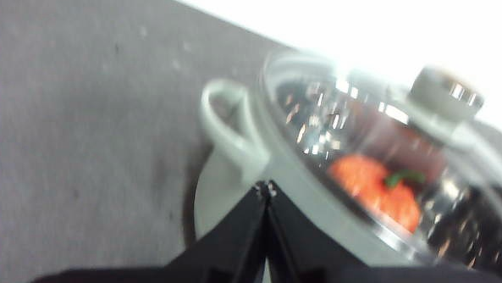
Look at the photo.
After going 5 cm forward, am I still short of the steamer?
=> Yes.
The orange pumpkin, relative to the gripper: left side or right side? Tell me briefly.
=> From what I can see, right.
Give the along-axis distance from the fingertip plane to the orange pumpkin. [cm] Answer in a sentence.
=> The orange pumpkin is 15.5 cm ahead.
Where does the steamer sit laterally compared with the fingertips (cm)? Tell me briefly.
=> Best guess: 0.2 cm right.
